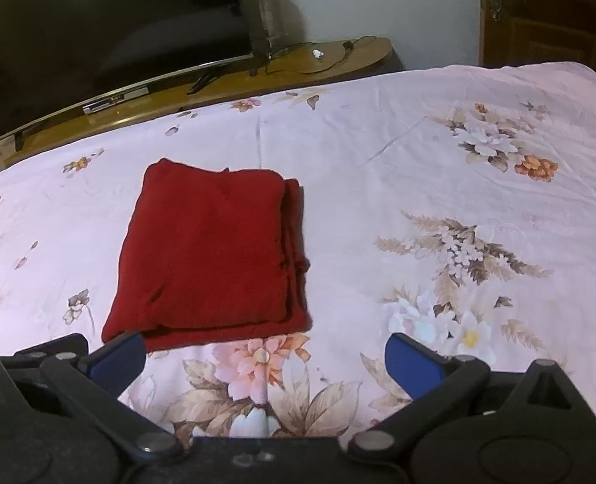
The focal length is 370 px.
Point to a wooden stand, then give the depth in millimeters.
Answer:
(326,55), 1170 millimeters

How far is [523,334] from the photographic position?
0.314 m

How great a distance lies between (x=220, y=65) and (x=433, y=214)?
99.7cm

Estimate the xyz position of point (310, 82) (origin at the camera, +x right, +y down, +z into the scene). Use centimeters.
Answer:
(4.2, -47.2, 102.9)

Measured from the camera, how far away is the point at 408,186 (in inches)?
19.87

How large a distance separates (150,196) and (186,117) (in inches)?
14.78

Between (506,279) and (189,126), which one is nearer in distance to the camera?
(506,279)

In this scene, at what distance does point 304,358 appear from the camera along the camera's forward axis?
340mm

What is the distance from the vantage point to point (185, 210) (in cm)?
43.3

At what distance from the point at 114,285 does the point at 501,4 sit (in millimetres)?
1561

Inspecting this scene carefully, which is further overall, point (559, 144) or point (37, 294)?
point (559, 144)

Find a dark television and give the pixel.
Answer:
[92,20]

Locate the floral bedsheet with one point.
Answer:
(450,159)

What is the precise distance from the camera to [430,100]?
0.678 meters

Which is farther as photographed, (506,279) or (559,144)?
(559,144)

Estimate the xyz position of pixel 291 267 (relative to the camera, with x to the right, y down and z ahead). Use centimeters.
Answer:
(-0.7, 2.7, 39.2)

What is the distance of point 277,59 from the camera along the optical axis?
1195 mm

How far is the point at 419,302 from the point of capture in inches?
14.44

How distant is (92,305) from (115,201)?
226 millimetres

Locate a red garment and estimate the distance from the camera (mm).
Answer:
(209, 259), 386 mm

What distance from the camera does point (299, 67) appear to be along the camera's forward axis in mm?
1114
